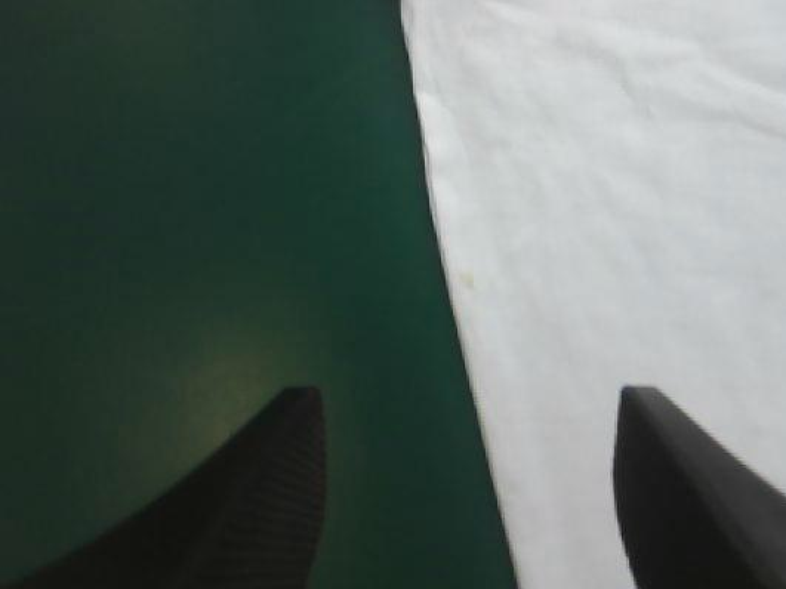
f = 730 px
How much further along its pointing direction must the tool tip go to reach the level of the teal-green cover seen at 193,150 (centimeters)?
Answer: ~15.1 centimeters
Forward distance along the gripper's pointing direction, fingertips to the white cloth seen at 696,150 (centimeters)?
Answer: ~13.1 centimeters
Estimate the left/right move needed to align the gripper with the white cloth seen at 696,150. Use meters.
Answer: right by 0.073 meters
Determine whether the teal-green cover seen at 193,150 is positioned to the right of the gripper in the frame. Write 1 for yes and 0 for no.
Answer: 0
